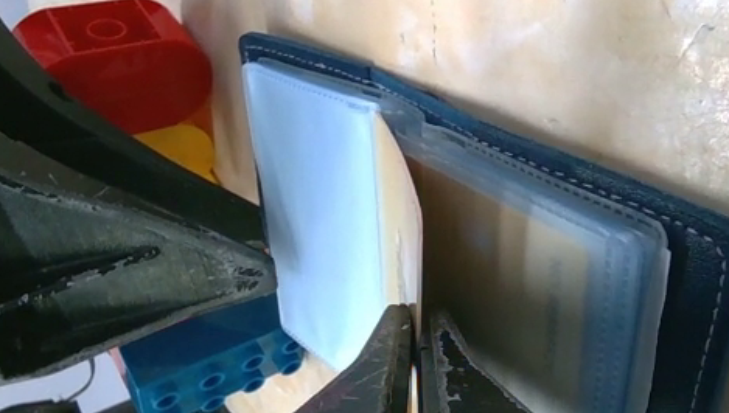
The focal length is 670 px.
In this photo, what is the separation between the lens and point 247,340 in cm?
24.8

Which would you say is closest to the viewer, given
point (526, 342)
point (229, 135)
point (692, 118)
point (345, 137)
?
point (692, 118)

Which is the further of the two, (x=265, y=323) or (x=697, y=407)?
(x=265, y=323)

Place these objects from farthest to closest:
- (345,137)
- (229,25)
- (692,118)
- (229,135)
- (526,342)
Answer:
1. (229,135)
2. (229,25)
3. (345,137)
4. (526,342)
5. (692,118)

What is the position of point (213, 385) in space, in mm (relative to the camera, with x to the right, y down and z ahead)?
(-53, 65, 246)

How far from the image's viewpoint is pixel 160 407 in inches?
9.31

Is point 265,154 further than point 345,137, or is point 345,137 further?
point 265,154

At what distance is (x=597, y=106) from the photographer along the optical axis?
0.11 m

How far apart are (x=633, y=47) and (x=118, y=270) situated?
0.524 ft

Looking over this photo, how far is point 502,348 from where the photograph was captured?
0.438 ft

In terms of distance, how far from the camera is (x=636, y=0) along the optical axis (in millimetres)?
96

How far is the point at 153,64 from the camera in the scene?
0.25m

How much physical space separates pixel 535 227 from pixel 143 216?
0.398 ft

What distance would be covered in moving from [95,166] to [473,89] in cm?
13.1

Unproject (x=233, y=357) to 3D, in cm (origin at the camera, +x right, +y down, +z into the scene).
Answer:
(-4.6, 5.5, 24.7)

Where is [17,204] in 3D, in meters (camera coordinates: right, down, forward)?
(-0.092, 0.000, 0.191)

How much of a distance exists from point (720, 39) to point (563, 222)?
3.7cm

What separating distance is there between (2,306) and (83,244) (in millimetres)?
26

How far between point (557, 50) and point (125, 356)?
0.610 ft

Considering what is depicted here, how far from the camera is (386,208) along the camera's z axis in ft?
0.53

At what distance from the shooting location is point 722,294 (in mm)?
94

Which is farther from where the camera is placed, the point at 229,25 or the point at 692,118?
the point at 229,25

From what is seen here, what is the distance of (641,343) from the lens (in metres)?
0.10
